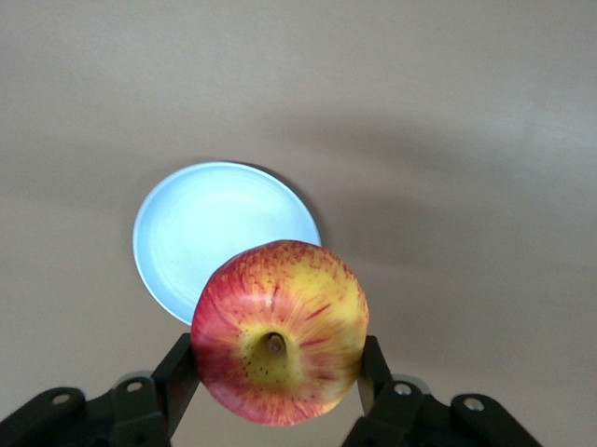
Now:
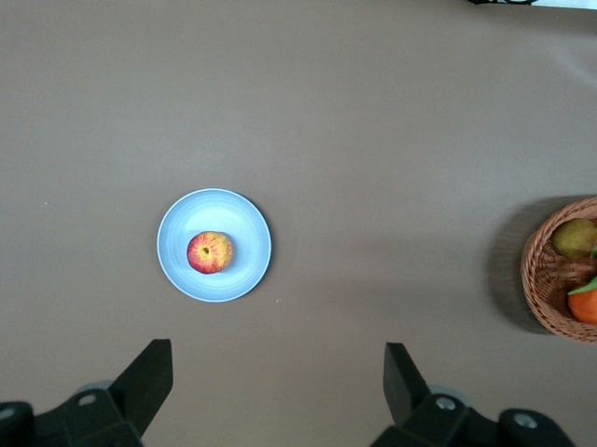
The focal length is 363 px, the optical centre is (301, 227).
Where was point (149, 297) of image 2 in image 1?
[126, 312]
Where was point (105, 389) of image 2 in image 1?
on the gripper
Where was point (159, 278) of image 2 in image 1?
[139, 288]
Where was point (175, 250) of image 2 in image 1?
[164, 253]
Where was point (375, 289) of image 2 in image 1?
[465, 329]
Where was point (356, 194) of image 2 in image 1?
[469, 189]
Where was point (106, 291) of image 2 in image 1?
[60, 298]
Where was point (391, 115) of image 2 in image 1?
[566, 51]
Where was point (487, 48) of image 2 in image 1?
out of view
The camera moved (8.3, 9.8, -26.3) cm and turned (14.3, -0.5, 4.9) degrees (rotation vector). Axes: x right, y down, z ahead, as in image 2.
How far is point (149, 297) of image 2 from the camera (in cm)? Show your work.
Match in image 1: (126, 312)
Lens distortion: small
Corrected for the turn = (126, 312) rotated by (-14.3, 0.5, -4.9) degrees = (125, 432)
Disparity in y = 432 - 297 = 135 px
Pixels from centre = 432 - 227 = 205 px
Depth = (focal length * move down - pixels from centre * move ahead) / disparity = (363 * 9.8 - 205 * (-26.3)) / 135 = (3557.4 - (-5391.5)) / 135 = 8948.9 / 135 = 66.3 cm
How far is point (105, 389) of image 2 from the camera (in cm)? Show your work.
Match in image 1: it moves with the camera, so can't triangulate
Estimated depth ~ 11.3 cm
